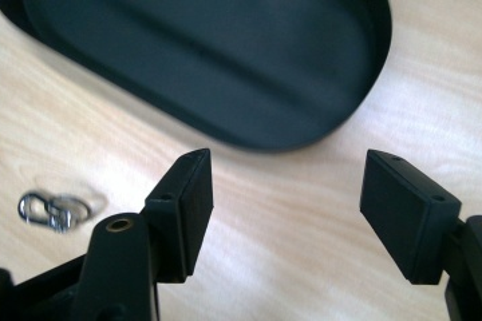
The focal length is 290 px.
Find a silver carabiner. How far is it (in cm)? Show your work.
Location: (58, 211)
Edges: (49, 226), (59, 195)
Apparent span = sqrt((59 - 49)**2 + (226 - 195)**2) = 33 px
Real span ~ 2.3 cm
Distance = focal length * real span / apparent span = 290 * 2.3 / 33 = 20.2 cm
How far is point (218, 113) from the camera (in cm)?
21.1
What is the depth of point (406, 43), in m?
0.20
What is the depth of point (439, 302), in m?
0.19
